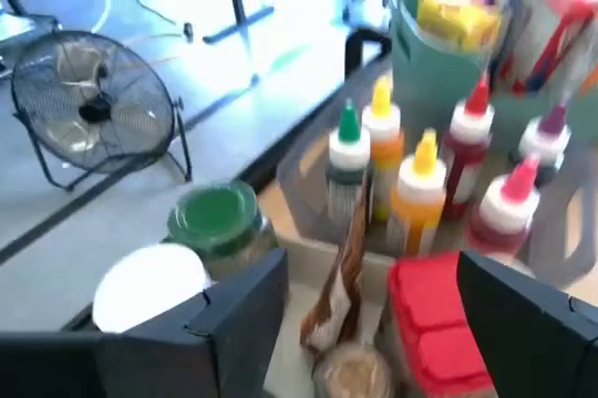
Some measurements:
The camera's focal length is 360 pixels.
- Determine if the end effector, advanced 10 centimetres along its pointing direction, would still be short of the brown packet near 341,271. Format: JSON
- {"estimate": false}
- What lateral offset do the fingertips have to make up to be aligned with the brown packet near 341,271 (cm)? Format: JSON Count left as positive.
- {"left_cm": 0.9}
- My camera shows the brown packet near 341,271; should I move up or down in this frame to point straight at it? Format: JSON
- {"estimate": "down"}
